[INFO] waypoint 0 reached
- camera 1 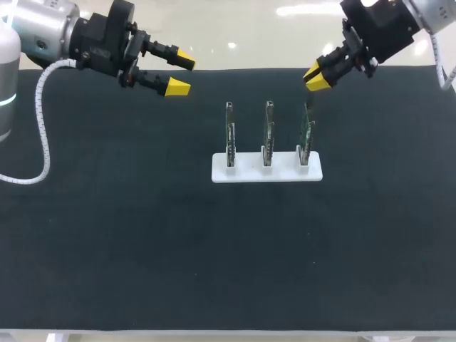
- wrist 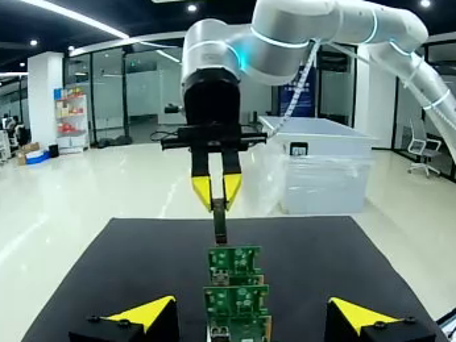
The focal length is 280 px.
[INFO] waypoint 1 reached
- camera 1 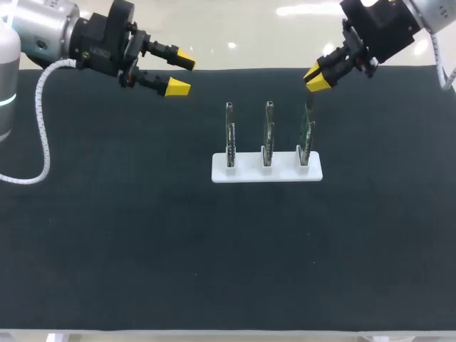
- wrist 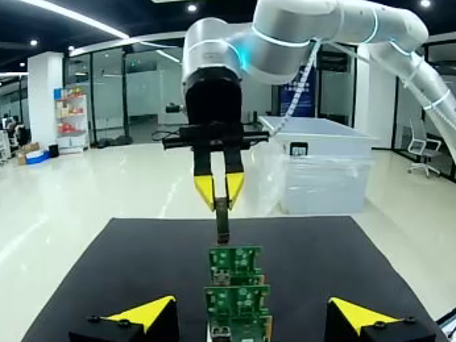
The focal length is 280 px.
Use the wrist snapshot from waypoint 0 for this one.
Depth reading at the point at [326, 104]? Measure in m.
I'd say 5.30 m.
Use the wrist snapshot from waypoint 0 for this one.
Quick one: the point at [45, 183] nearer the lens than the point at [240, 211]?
Nope.
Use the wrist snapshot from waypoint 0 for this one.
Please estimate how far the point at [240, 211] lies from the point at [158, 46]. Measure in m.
~4.44 m
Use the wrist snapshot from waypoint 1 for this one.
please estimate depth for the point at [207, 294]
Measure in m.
About 0.26 m from the camera.
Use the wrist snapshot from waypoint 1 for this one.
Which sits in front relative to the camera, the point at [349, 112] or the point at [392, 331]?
The closer one is the point at [392, 331].
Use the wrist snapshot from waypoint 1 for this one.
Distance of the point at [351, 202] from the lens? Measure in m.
I'd say 2.53 m.
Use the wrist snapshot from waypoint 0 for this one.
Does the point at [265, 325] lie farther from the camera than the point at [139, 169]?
Nope.
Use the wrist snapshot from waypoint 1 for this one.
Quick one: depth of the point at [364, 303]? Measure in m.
That's 0.40 m.
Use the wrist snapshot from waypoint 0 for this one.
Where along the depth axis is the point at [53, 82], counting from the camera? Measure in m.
The point at [53, 82] sits about 5.09 m away.
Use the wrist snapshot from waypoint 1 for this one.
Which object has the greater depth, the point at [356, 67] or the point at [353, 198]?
The point at [356, 67] is further.
